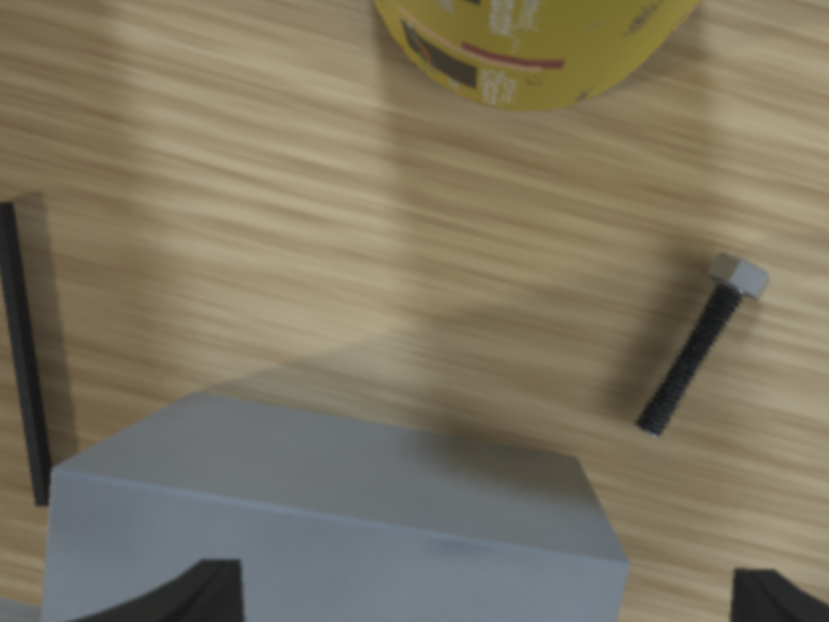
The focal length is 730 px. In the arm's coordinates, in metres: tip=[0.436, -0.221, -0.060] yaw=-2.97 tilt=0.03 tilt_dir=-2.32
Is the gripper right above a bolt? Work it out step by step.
Bolt: at (696, 345)
Spot straight below the gripper: (483, 560)
Gap right in the image ≈ 0.051 m
Gap up in the image ≈ 0.029 m
Image right, in the arm's axes = (cos(yaw), sin(yaw)) = (cos(-2.97), sin(-2.97)) = (-0.985, -0.171)
Image up, in the arm's axes = (-sin(yaw), cos(yaw)) = (0.171, -0.985)
Move = gap right * image right + gap up * image up = 0.051 * (-0.985, -0.171) + 0.029 * (0.171, -0.985) = (-0.045, -0.037) m
New position = tip + move = (0.436, -0.221) + (-0.045, -0.037) = (0.391, -0.258) m
Length of the move = sqrt((-0.045)^2 + (-0.037)^2) = 0.058 m
Lined up (within 0.02 m)? 0.058 >= 0.02, so no
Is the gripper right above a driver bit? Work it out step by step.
Driver bit: at (22, 349)
Spot straight below the gripper: (483, 560)
Gap right in the image ≈ -0.111 m
Gap up in the image ≈ 0.027 m
Image right, in the arm's axes = (cos(yaw), sin(yaw)) = (cos(-2.97), sin(-2.97)) = (-0.985, -0.171)
Image up, in the arm's axes = (-sin(yaw), cos(yaw)) = (0.171, -0.985)
Move = gap right * image right + gap up * image up = -0.111 * (-0.985, -0.171) + 0.027 * (0.171, -0.985) = (0.114, -0.008) m
New position = tip + move = (0.436, -0.221) + (0.114, -0.008) = (0.550, -0.229) m
Length of the move = sqrt(0.114^2 + (-0.008)^2) = 0.114 m
Lined up (within 0.02 m)? 0.114 >= 0.02, so no
